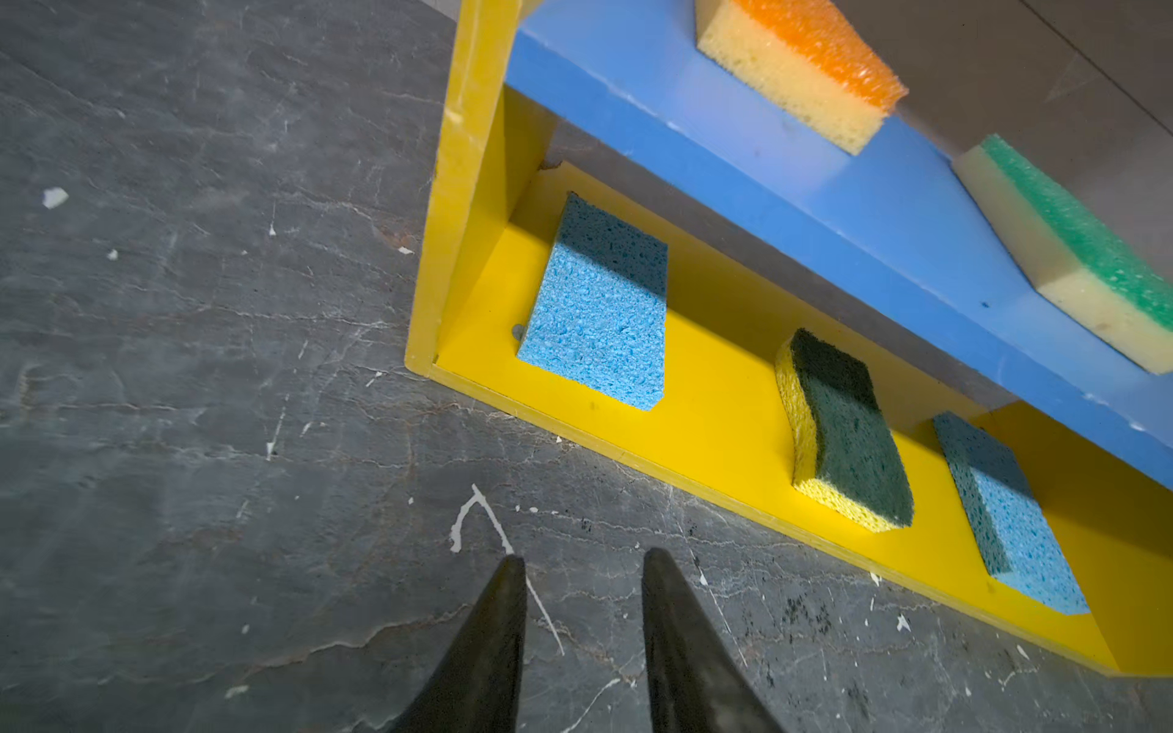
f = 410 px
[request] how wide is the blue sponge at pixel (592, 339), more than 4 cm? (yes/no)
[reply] Yes
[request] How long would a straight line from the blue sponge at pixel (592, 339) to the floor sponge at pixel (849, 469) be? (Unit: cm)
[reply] Roughly 16.3 cm
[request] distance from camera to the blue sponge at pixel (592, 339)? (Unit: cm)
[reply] Roughly 21.2 cm
